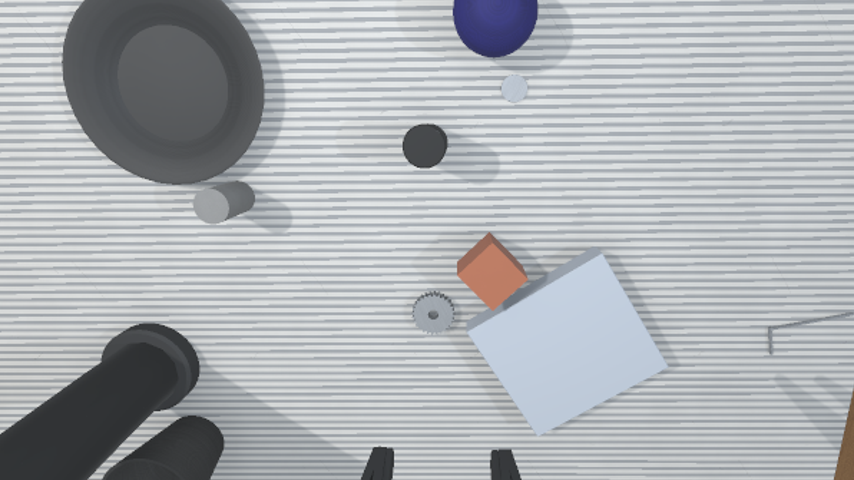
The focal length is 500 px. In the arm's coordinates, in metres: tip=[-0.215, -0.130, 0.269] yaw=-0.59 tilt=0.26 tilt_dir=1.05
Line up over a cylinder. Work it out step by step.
Cylinder: at (424, 145)
Spot straight below the gripper: (455, 212)
Error right in the picture ≈ -0.025 m
Error up in the picture ≈ 0.064 m
Picture right, in the arm's axes = (cos(yaw), sin(yaw)) = (cos(-0.59), sin(-0.59)) = (0.831, -0.556)
Picture up, in the arm's axes = (-sin(yaw), cos(yaw)) = (0.556, 0.831)
Move = error right × picture right + error up × picture up = -0.025 × (0.831, -0.556) + 0.064 × (0.556, 0.831) = (0.015, 0.067) m
Target = tip + move = (-0.215, -0.130) + (0.015, 0.067) = (-0.200, -0.063) m
Distance to move = √(0.015² + 0.067²) = 0.069 m
Already lined up (within 0.02 m)? 0.069 ≥ 0.02, so no
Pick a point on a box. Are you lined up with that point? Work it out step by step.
Box: at (566, 343)
Spot straight below the gripper: (455, 212)
Error right in the picture ≈ 0.108 m
Error up in the picture ≈ -0.117 m
Picture right, in the arm's axes = (cos(yaw), sin(yaw)) = (cos(-0.59), sin(-0.59)) = (0.831, -0.556)
Picture up, in the arm's axes = (-sin(yaw), cos(yaw)) = (0.556, 0.831)
Move = error right × picture right + error up × picture up = 0.108 × (0.831, -0.556) + (-0.117) × (0.556, 0.831) = (0.025, -0.157) m
Target = tip + move = (-0.215, -0.130) + (0.025, -0.157) = (-0.190, -0.287) m
Distance to move = √(0.025² + (-0.157)²) = 0.159 m
Lined up (within 0.02 m)? 0.159 ≥ 0.02, so no
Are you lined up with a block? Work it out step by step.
Block: at (490, 271)
Spot straight below the gripper: (455, 212)
Error right in the picture ≈ 0.033 m
Error up in the picture ≈ -0.043 m
Picture right, in the arm's axes = (cos(yaw), sin(yaw)) = (cos(-0.59), sin(-0.59)) = (0.831, -0.556)
Picture up, in the arm's axes = (-sin(yaw), cos(yaw)) = (0.556, 0.831)
Move = error right × picture right + error up × picture up = 0.033 × (0.831, -0.556) + (-0.043) × (0.556, 0.831) = (0.004, -0.054) m
Target = tip + move = (-0.215, -0.130) + (0.004, -0.054) = (-0.211, -0.184) m
Distance to move = √(0.004² + (-0.054)²) = 0.054 m
Lined up (within 0.02 m)? 0.054 ≥ 0.02, so no
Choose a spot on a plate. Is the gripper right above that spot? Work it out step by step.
Plate: at (162, 78)
Spot straight below the gripper: (455, 212)
Error right in the picture ≈ -0.259 m
Error up in the picture ≈ 0.114 m
Picture right, in the arm's axes = (cos(yaw), sin(yaw)) = (cos(-0.59), sin(-0.59)) = (0.831, -0.556)
Picture up, in the arm's axes = (-sin(yaw), cos(yaw)) = (0.556, 0.831)
Move = error right × picture right + error up × picture up = -0.259 × (0.831, -0.556) + 0.114 × (0.556, 0.831) = (-0.152, 0.239) m
Target = tip + move = (-0.215, -0.130) + (-0.152, 0.239) = (-0.367, 0.109) m
Distance to move = √((-0.152)² + 0.239²) = 0.283 m
Lined up (within 0.02 m)? 0.283 ≥ 0.02, so no
